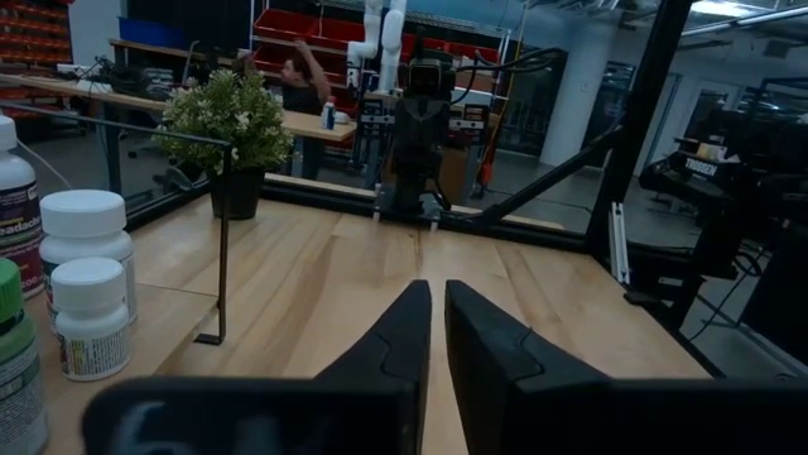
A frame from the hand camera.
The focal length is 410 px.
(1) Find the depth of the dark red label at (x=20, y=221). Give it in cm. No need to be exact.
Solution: 29 centimetres
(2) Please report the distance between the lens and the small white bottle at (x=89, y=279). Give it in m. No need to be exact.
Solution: 0.23 metres
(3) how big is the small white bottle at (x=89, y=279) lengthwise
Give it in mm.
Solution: 75 millimetres
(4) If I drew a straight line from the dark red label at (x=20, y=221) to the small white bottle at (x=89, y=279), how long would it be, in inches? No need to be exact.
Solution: 4 inches
